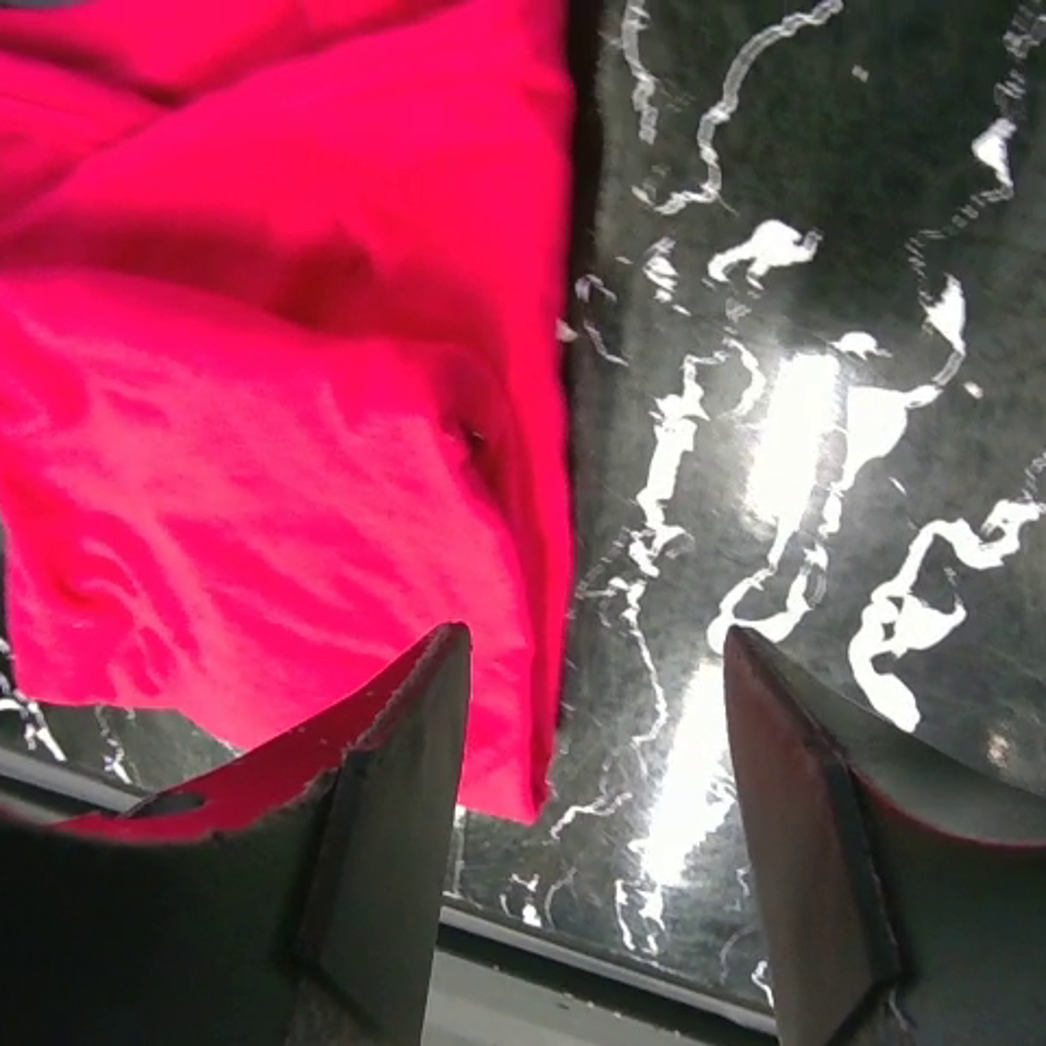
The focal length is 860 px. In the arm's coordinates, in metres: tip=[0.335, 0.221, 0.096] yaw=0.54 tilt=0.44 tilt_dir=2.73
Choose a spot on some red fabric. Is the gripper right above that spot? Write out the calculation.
Red fabric: pixel (229, 251)
Going straight down, the gripper lands at: (685, 448)
Gap right in the image ≈ -0.110 m
Gap up in the image ≈ 0.050 m
Image right, in the arm's axes = (cos(yaw), sin(yaw)) = (cos(0.54), sin(0.54)) = (0.858, 0.514)
Image up, in the arm's axes = (-sin(yaw), cos(yaw)) = (-0.514, 0.858)
Move = gap right × image right + gap up × image up = -0.110 × (0.858, 0.514) + 0.050 × (-0.514, 0.858) = (-0.120, -0.014) m
New position = tip + move = (0.335, 0.221) + (-0.120, -0.014) = (0.215, 0.207) m
Distance to move = √((-0.120)² + (-0.014)²) = 0.121 m
Lined up (within 0.02 m)? 0.121 ≥ 0.02, so no
